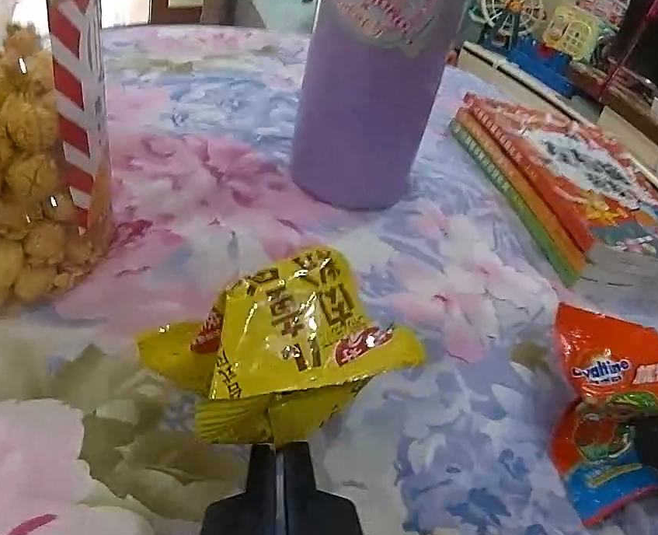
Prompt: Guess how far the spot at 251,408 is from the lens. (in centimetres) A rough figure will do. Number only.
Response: 11

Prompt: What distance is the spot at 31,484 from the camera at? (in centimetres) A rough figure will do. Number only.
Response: 12

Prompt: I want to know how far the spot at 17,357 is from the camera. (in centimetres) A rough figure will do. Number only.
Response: 15

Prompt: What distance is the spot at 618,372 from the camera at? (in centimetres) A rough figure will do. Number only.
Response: 17

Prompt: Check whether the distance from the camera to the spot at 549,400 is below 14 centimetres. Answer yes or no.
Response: No.

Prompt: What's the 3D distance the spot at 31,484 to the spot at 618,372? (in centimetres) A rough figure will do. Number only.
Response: 22

